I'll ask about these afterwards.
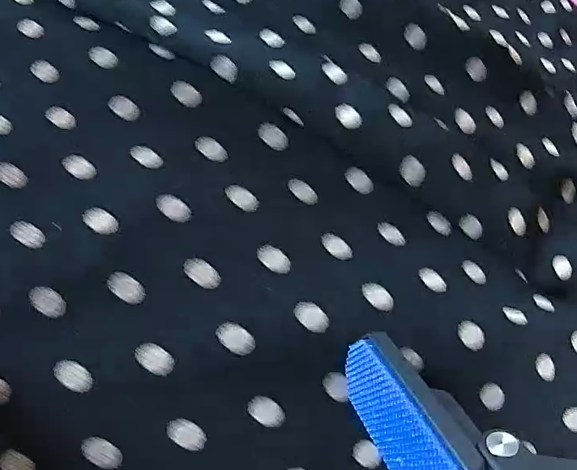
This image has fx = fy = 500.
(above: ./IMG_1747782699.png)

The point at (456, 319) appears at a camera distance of 5.3 inches.
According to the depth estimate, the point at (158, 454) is 4.1 inches from the camera.
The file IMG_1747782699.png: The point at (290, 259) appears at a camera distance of 5.2 inches.
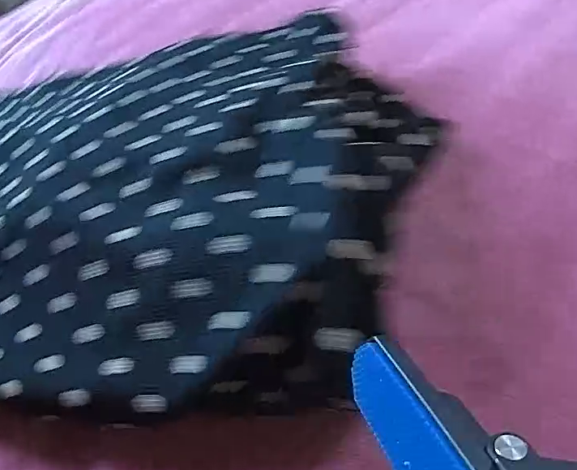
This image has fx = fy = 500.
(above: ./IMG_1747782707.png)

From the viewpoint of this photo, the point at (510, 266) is 7.9 inches away.
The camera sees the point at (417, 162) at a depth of 9.2 inches.
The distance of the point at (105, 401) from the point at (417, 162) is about 6.7 inches.
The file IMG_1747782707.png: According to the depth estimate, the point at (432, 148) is 9.5 inches from the camera.
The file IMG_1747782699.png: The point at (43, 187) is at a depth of 4.8 inches.
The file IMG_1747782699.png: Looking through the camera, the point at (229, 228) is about 5.2 inches away.
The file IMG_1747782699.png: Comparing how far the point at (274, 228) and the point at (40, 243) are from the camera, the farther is the point at (274, 228).
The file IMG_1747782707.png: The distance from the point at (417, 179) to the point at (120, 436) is 6.7 inches.
